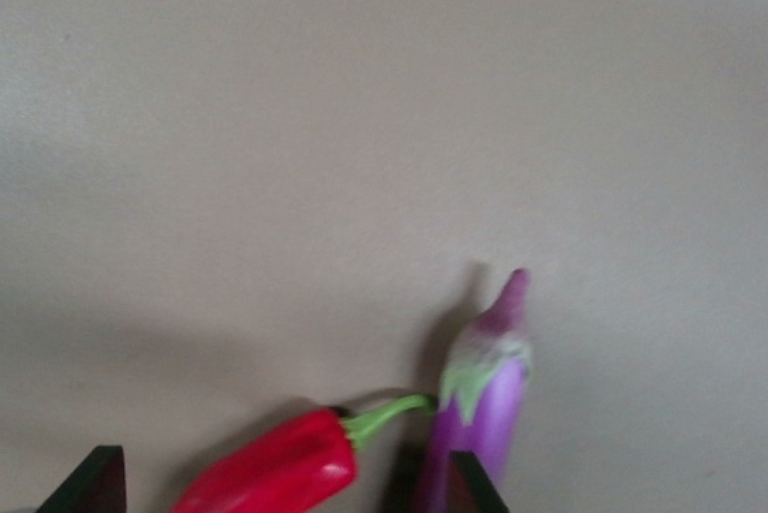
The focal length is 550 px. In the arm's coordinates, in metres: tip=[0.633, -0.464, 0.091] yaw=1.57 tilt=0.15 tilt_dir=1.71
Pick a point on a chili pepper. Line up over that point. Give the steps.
Chili pepper: at (239, 509)
Spot straight below the gripper: (270, 393)
Offset right in the image ≈ -0.016 m
Offset up in the image ≈ -0.038 m
Image right, in the arm's axes = (cos(yaw), sin(yaw)) = (cos(1.57), sin(1.57)) = (0.001, 1.000)
Image up, in the arm's axes = (-sin(yaw), cos(yaw)) = (-1.000, 0.001)
Move = offset right · image right + offset up · image up = -0.016 · (0.001, 1.000) + (-0.038) · (-1.000, 0.001) = (0.038, -0.016) m
Target = tip + move = (0.633, -0.464) + (0.038, -0.016) = (0.671, -0.480) m
Length of the move = √(0.038² + (-0.016)²) = 0.041 m
Lined up before moving (within 0.02 m)? 0.041 ≥ 0.02, so no
